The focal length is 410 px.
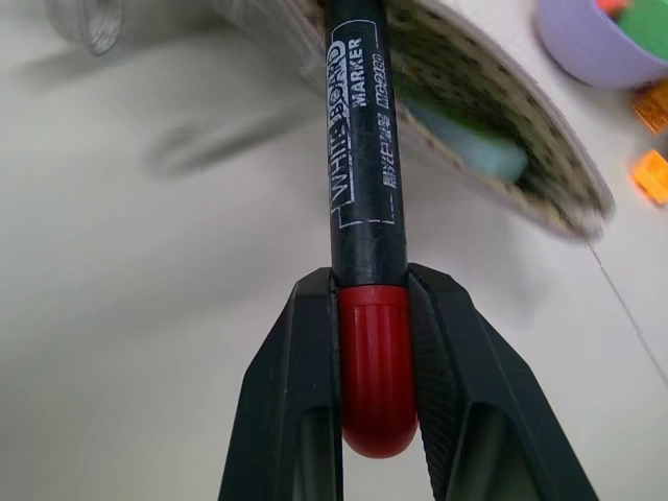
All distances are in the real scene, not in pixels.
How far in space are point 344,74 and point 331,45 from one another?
0.01m

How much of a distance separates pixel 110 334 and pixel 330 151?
107 millimetres

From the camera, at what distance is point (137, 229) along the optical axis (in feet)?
0.54

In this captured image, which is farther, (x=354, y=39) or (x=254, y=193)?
(x=254, y=193)

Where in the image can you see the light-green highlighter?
[464, 141]

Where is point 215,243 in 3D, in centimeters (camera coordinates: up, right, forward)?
(0.3, -4.8, 17.5)

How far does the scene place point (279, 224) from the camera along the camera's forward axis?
0.614 ft

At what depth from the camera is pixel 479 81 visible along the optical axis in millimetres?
167

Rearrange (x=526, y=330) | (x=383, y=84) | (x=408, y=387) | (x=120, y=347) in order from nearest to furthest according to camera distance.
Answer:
(x=408, y=387) → (x=383, y=84) → (x=120, y=347) → (x=526, y=330)

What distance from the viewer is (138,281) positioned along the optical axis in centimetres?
15.8

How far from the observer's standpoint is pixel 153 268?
16.2cm

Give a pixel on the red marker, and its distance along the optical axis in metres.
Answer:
(365, 177), 0.096 metres

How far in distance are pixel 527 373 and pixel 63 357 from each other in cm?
14.6

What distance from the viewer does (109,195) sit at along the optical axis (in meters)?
0.17

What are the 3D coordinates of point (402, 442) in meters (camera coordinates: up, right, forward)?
(-0.036, 0.014, 0.077)

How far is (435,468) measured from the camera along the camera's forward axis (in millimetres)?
68

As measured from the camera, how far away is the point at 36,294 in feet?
0.47

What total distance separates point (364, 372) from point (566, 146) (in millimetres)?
140

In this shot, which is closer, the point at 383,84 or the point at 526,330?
the point at 383,84
